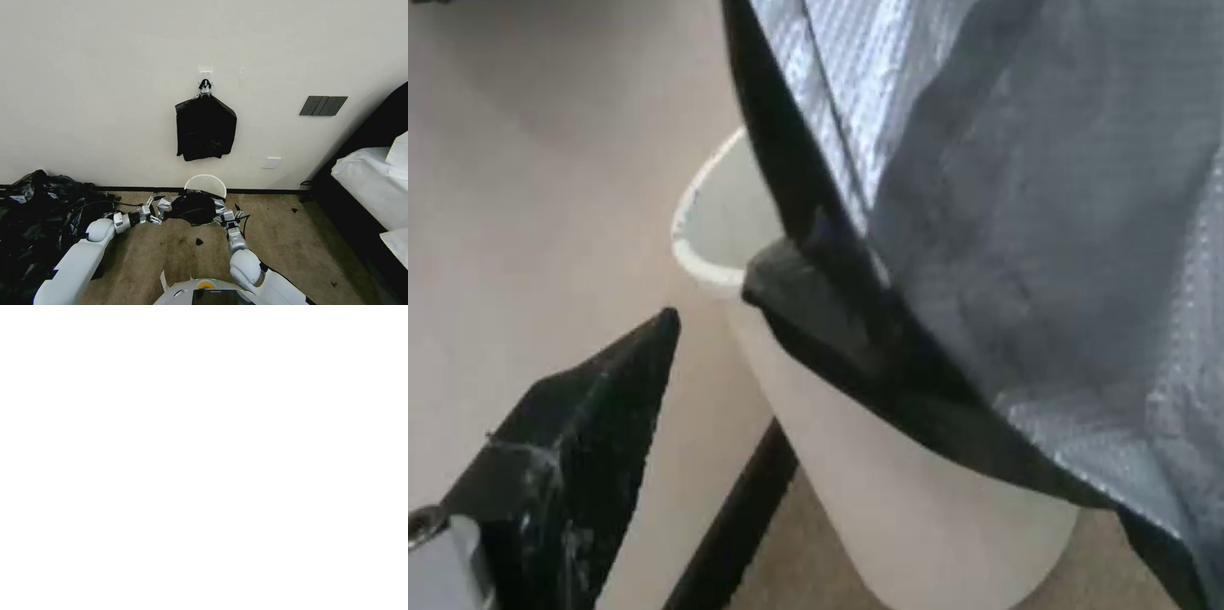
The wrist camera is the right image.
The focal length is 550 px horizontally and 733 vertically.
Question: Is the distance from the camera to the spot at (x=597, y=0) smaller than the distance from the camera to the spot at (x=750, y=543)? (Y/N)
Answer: Y

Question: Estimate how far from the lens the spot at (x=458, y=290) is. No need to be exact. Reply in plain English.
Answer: The spot at (x=458, y=290) sits about 35 cm away.

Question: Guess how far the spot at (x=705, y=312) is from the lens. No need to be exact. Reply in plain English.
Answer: That's 47 cm.

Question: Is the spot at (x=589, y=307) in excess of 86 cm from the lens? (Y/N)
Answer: N

